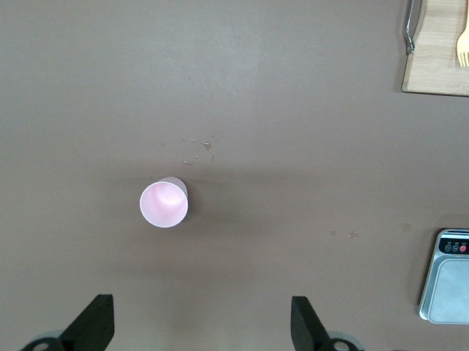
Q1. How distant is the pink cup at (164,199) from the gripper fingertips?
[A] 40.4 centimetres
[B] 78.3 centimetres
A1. [A]

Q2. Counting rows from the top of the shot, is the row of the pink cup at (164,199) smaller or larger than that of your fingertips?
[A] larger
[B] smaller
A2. [B]

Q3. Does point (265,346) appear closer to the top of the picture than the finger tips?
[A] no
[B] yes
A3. [A]

